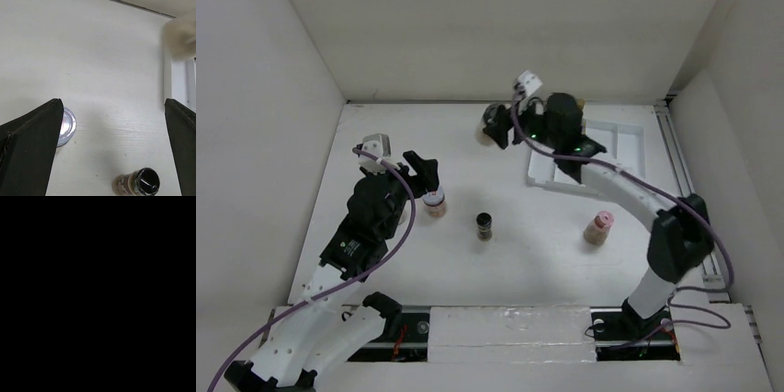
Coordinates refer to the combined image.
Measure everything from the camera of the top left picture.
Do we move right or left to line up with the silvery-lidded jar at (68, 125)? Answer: left
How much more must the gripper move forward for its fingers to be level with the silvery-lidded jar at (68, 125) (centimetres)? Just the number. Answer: 7.2
